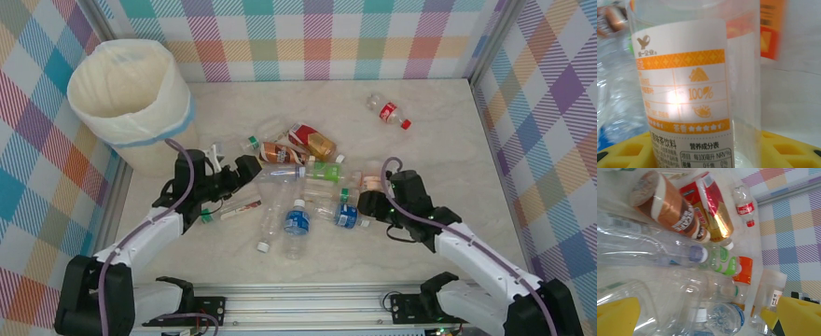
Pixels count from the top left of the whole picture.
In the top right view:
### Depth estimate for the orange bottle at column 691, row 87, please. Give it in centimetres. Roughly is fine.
6

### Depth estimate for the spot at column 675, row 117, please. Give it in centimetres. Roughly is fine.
6

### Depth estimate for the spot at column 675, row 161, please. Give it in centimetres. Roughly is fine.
6

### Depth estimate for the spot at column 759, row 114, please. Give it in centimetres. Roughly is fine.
15

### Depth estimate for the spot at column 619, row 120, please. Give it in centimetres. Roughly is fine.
21

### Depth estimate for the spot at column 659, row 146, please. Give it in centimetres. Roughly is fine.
6

